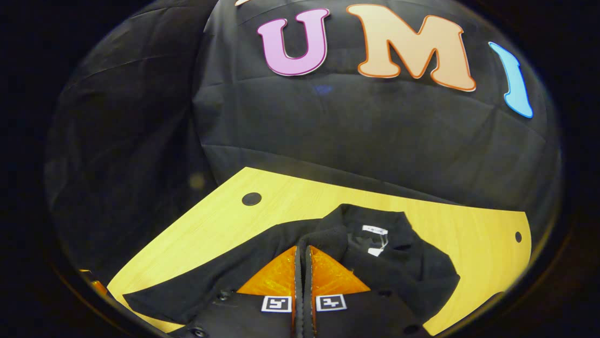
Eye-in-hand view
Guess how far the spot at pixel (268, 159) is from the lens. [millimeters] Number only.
735
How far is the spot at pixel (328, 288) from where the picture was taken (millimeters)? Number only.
72
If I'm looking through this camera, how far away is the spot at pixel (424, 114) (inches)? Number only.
15.2
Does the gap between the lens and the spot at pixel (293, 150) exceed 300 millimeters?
yes
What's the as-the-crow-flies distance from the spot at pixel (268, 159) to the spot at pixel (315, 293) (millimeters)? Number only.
690
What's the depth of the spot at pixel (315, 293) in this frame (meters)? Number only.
0.068
